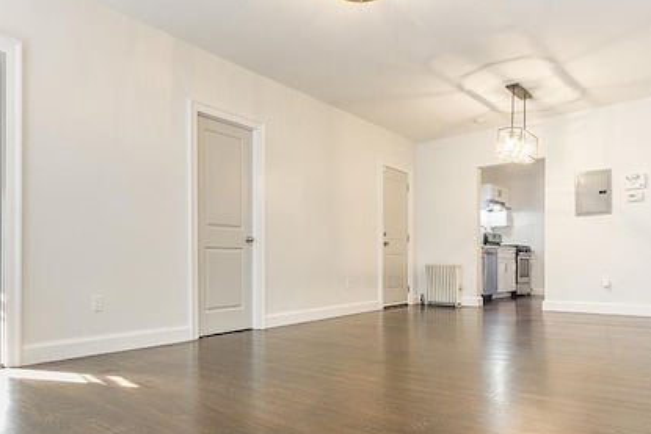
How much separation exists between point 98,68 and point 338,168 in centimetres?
326

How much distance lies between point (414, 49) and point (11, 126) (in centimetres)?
331

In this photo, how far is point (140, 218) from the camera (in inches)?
151

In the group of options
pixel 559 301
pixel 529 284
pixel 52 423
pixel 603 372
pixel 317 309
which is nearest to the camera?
pixel 52 423

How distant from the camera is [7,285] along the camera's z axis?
2.98 m

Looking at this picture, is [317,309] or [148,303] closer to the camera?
[148,303]

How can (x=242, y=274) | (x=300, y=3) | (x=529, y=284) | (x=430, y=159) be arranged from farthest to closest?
(x=529, y=284) > (x=430, y=159) > (x=242, y=274) > (x=300, y=3)

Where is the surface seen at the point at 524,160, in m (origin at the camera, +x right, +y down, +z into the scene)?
(2.38, -0.67, 6.29)

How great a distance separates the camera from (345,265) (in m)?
6.32

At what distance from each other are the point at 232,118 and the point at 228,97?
7.6 inches

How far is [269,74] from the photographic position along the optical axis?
202 inches

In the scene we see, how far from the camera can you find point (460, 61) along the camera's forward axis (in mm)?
4914

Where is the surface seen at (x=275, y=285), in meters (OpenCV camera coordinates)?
(-0.54, 0.73, 5.16)

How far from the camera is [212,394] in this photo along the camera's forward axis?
2.45 m

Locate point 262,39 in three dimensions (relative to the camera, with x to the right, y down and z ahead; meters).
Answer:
(-0.55, -1.51, 4.33)

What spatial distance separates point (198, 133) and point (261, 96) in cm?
99

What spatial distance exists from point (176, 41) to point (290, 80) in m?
1.41

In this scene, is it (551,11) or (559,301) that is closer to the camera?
(551,11)

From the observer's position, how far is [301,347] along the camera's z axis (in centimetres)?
387

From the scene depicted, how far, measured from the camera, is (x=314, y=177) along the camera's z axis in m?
5.86

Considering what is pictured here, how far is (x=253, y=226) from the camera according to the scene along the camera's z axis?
196 inches

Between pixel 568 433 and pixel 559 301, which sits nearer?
pixel 568 433

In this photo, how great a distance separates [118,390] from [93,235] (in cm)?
141
